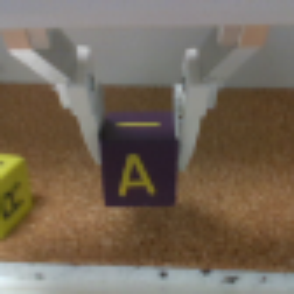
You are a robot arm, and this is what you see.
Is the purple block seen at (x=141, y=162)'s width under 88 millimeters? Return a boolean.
True

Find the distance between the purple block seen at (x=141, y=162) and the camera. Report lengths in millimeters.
185 millimeters

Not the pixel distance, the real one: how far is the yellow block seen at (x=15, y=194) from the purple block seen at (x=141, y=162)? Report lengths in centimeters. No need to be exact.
8 centimeters

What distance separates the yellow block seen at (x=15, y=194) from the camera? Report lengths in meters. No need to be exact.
0.21 meters

